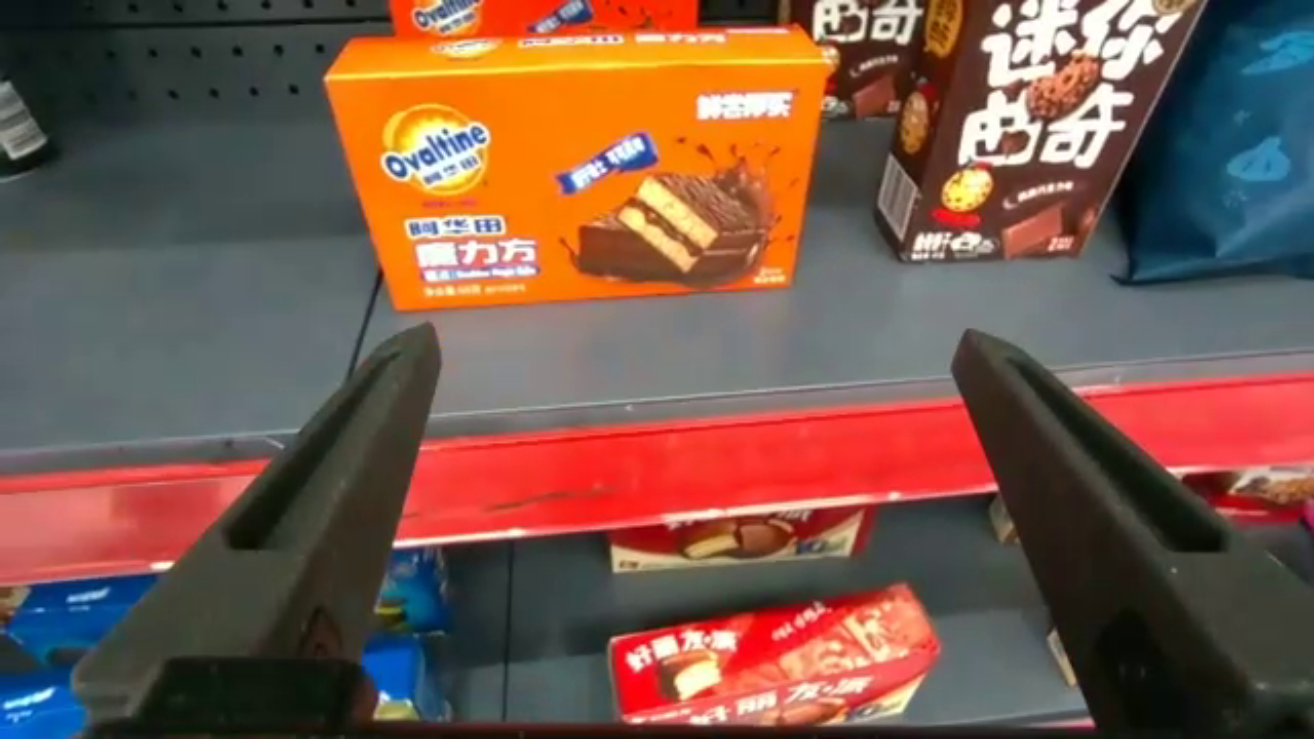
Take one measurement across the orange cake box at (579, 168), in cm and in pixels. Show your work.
Physical span ≈ 16.5 cm
Endpoints: (352, 175), (810, 162)
Span in pixels = √((810 − 352)² + (175 − 162)²) = 458 px
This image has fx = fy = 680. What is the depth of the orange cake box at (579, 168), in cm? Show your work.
Depth = focal length × physical span ÷ span in pixels = 680 × 16.5 ÷ 458 = 24.5 cm
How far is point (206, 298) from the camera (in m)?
0.288
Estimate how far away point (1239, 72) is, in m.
0.274
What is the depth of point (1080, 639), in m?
0.086
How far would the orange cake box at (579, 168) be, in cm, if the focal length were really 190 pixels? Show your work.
Depth = focal length × physical span ÷ span in pixels = 190 × 16.5 ÷ 458 = 6.8 cm
